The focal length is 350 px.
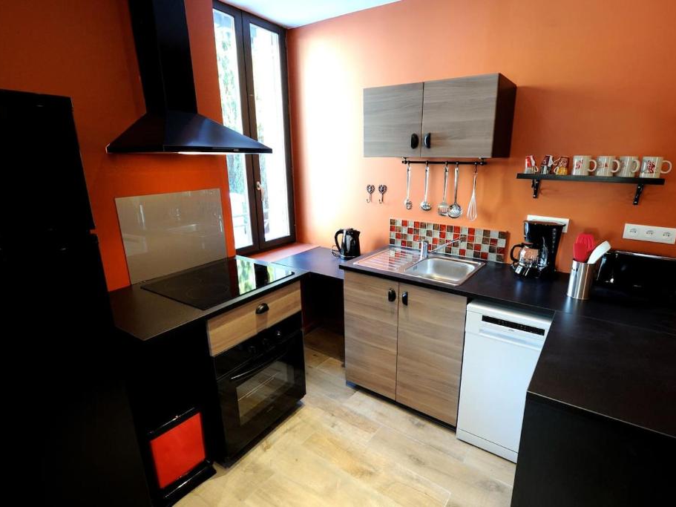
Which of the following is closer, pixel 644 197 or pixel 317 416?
pixel 644 197

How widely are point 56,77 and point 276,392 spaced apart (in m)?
1.92

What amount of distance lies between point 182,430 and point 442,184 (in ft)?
7.06

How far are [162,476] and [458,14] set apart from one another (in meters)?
3.03

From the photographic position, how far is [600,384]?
1.12 metres

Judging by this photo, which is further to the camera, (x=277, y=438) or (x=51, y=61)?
(x=277, y=438)

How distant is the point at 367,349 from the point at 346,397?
40 centimetres

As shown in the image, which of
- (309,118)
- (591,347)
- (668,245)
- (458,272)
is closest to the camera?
(591,347)

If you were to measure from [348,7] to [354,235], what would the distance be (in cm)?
164

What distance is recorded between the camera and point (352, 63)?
2727mm

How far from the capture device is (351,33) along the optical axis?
2676mm

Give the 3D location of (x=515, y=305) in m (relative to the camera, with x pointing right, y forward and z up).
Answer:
(0.85, 1.75, -0.25)

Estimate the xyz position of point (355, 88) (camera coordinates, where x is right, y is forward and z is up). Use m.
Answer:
(0.13, 2.75, 1.27)

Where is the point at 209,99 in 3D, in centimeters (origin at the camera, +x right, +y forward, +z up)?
(-80, 216, 95)

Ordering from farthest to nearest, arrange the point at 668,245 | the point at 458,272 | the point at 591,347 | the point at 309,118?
1. the point at 309,118
2. the point at 458,272
3. the point at 668,245
4. the point at 591,347

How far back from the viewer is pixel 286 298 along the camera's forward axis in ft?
6.70

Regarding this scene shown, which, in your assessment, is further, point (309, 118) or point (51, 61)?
point (309, 118)

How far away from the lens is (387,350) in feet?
7.38

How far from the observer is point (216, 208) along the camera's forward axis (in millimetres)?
2302

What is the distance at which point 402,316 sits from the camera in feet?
6.97

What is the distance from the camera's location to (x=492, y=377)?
187 centimetres

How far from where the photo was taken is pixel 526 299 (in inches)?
69.3

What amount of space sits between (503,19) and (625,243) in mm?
1433
